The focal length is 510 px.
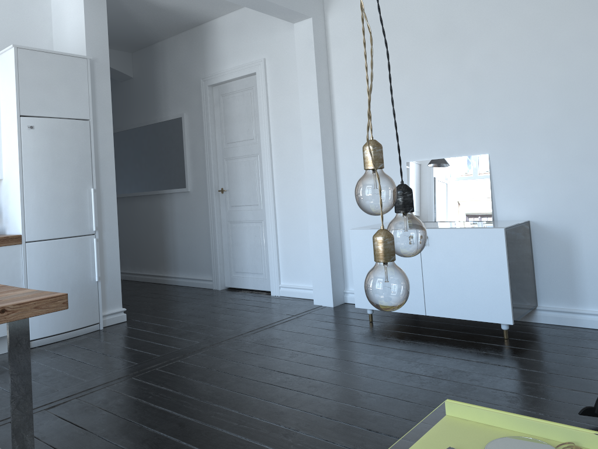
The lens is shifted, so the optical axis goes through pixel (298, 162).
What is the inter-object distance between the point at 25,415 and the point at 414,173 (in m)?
3.18

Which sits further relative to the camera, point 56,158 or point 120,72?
point 120,72

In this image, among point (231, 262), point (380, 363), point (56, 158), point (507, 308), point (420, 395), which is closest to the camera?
point (420, 395)

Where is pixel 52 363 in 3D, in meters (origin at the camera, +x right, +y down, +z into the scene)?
(-1.70, 1.38, 3.55)

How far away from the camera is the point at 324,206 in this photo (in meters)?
4.67

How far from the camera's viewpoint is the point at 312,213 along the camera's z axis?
4765 mm

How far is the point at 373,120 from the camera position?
4.57 metres

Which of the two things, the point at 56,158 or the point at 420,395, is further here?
the point at 56,158

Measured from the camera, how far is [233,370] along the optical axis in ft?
10.3

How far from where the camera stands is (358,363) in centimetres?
310

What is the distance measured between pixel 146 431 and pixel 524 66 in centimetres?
334

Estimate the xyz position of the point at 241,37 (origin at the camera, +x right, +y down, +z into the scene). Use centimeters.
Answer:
(-63, -138, 565)

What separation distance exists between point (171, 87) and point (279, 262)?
2.68 metres

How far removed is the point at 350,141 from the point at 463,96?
1125mm

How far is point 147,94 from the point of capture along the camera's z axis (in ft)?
22.3

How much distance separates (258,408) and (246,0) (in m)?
3.10

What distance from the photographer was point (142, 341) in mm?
3952

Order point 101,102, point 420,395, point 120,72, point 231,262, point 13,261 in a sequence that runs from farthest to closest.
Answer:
point 120,72 > point 231,262 > point 101,102 > point 13,261 > point 420,395

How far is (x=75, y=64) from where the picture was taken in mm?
4438

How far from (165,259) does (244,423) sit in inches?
173

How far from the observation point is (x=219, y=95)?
5.96m

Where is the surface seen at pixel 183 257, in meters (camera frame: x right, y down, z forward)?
(-1.43, 1.16, 6.33)
